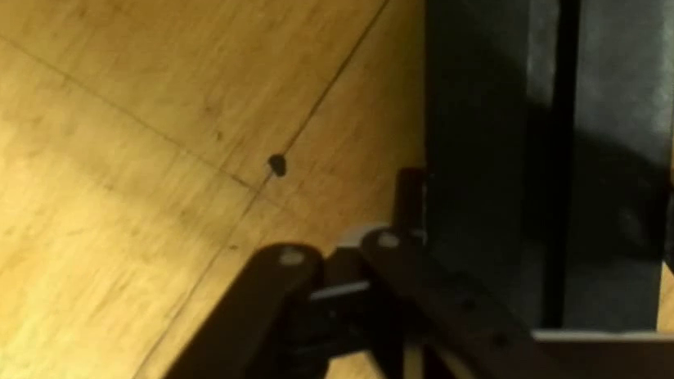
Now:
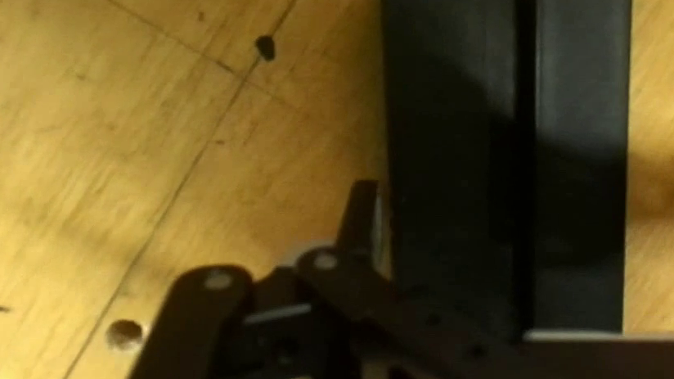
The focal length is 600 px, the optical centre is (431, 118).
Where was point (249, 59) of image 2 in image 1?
[261, 174]
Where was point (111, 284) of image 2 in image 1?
[130, 370]
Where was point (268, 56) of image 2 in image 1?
[280, 172]
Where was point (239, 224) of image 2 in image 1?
hidden
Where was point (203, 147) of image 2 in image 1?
[217, 252]
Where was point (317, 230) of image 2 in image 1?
hidden
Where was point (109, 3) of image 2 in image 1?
[136, 123]
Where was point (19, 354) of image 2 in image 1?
out of view
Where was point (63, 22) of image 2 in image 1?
[95, 139]
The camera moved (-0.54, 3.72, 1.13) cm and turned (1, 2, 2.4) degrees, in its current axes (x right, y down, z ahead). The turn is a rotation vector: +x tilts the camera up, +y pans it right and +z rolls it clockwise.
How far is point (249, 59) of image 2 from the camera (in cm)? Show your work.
In image 1: (261, 174)
Lens distortion: small
With the camera's turn undone = (261, 174) rotated by (-1, -2, -2.4) degrees = (241, 193)
Disparity in y = 193 - 59 = 134 px
Pixels from centre = 193 - 118 = 75 px
Depth = (focal length × move down - pixels from centre × move ahead) / disparity = (600 × 3.72 - 75 × 1.13) / 134 = (2232 - 84.75) / 134 = 2147.25 / 134 = 16.0 cm
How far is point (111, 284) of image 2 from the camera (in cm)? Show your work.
In image 1: (130, 370)
Lens distortion: small
With the camera's turn undone = (130, 370) rotated by (-1, -2, -2.4) degrees = (112, 400)
Disparity in y = 400 - 284 = 116 px
Pixels from centre = 400 - 118 = 282 px
Depth = (focal length × move down - pixels from centre × move ahead) / disparity = (600 × 3.72 - 282 × 1.13) / 116 = (2232 - 318.66) / 116 = 1913.34 / 116 = 16.5 cm
